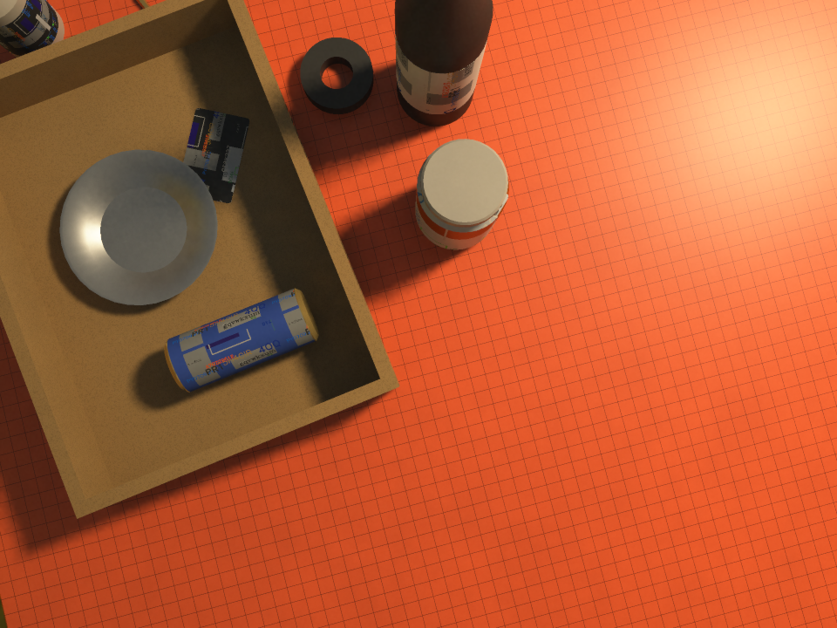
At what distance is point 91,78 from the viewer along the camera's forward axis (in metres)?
0.819

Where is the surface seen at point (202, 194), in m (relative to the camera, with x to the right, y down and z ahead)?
(-0.205, -0.113, 0.806)

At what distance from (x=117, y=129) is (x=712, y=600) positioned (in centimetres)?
73.2

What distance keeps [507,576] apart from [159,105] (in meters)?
0.566

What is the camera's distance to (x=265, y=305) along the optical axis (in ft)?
2.535

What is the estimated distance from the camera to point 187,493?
80.7cm

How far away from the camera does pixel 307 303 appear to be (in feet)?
2.651

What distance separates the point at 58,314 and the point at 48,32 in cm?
26.7

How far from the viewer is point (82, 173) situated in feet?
2.699

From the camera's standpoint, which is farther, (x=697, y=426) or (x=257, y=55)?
(x=697, y=426)

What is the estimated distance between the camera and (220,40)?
833 mm

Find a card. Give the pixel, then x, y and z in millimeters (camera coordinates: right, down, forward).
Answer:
(216,151), at (-197, -158, 825)

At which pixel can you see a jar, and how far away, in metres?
(460, 194), 0.698 metres

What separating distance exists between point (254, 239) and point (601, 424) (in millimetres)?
380

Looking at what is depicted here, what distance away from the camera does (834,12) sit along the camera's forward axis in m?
0.849

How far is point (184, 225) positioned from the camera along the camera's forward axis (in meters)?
0.817

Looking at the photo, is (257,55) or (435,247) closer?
(257,55)

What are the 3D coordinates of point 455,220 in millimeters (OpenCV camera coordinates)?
(30, -77, 697)
